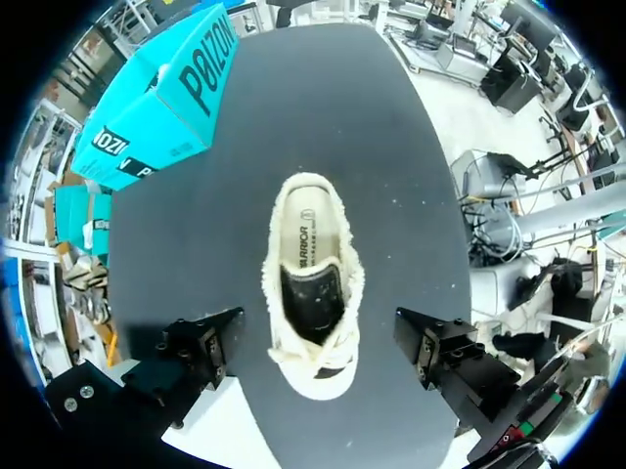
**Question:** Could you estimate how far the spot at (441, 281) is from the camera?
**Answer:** Approximately 9.5 inches

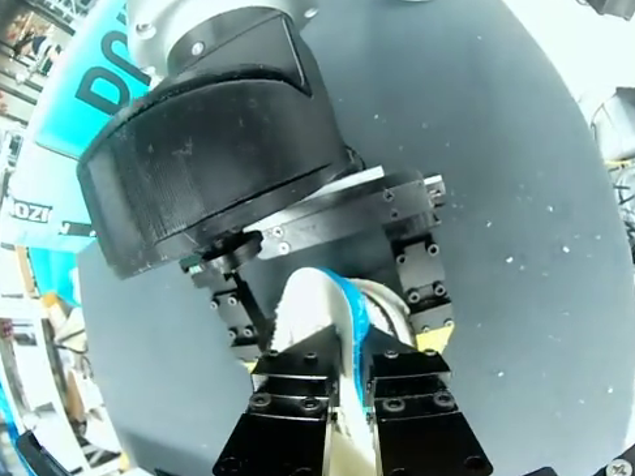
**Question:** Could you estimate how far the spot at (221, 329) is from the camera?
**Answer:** Approximately 8.0 inches

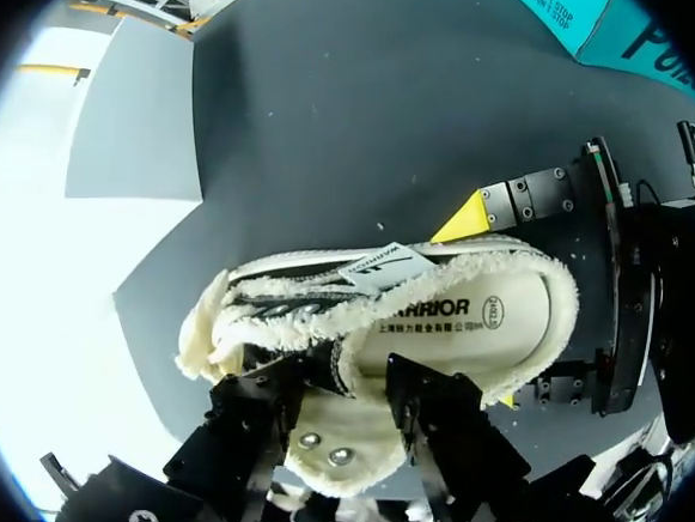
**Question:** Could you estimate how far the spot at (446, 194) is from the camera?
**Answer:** Approximately 5.6 inches

